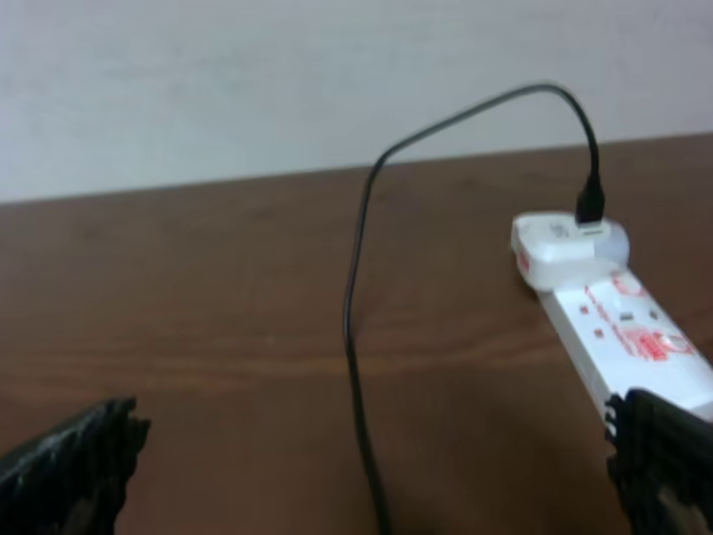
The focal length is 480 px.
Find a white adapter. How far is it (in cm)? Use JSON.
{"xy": [571, 253], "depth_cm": 32.2}
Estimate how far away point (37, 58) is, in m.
0.532
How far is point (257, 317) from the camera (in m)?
0.383
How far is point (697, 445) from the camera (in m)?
0.070
